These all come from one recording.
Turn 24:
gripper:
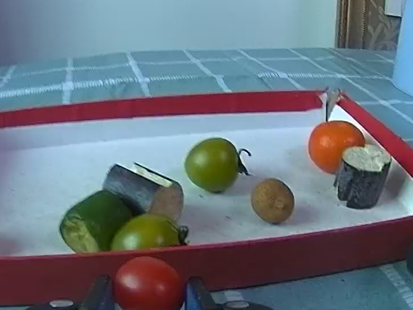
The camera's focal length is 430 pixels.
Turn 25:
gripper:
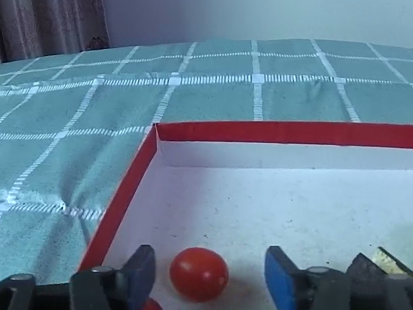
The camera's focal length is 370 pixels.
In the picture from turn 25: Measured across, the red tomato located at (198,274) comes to 2.8 centimeters.
